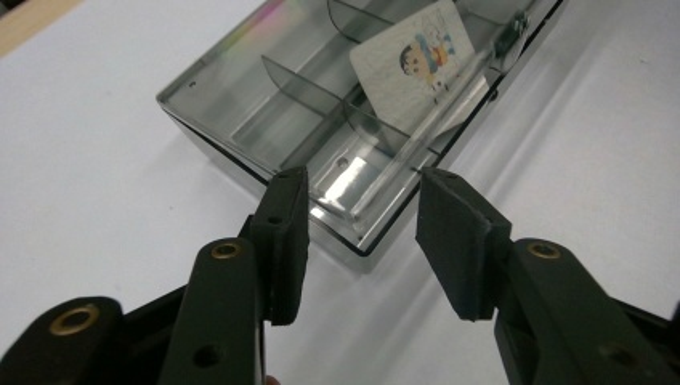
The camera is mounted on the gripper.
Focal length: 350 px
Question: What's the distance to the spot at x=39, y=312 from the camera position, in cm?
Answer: approximately 17.2 centimetres

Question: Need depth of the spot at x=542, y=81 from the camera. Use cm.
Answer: approximately 20.1 centimetres

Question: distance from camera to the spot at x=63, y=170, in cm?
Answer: approximately 21.0 centimetres

